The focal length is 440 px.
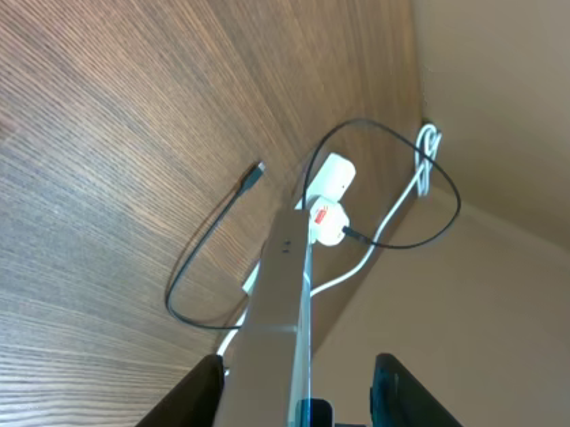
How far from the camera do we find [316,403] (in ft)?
0.707

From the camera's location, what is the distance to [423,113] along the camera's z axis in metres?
0.720

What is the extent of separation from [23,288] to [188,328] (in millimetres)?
203

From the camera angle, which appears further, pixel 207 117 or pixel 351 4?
pixel 351 4

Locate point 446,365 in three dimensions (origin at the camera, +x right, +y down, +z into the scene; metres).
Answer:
(0.294, 0.275, 0.781)

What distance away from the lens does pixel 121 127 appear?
0.981ft

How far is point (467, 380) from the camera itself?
29.92 inches

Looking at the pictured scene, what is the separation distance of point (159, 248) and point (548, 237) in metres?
0.721

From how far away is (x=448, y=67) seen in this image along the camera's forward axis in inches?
23.03

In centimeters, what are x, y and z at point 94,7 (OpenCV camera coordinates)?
(-10.6, -11.5, 25.1)

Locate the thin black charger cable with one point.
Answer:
(252, 181)

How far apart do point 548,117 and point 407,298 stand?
430mm

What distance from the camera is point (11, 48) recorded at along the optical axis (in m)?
0.229

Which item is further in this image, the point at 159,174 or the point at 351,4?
the point at 351,4

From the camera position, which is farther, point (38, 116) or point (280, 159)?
point (280, 159)

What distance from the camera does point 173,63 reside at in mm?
308

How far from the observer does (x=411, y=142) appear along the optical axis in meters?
0.741

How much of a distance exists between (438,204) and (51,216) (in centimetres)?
76.5
